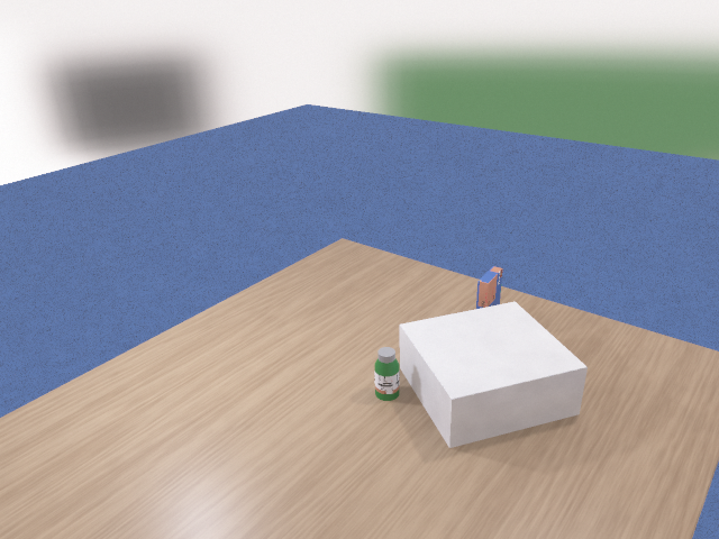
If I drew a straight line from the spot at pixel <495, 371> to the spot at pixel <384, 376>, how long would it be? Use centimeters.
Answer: 19.1 centimetres
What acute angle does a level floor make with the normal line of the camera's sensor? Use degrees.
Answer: 27 deg
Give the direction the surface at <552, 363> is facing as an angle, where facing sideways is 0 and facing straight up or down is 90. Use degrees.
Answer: 90 deg
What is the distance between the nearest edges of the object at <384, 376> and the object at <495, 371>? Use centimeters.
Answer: 2.5 centimetres
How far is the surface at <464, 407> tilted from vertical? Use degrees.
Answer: 0 deg
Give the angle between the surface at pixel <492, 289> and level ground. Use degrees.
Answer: 90 deg
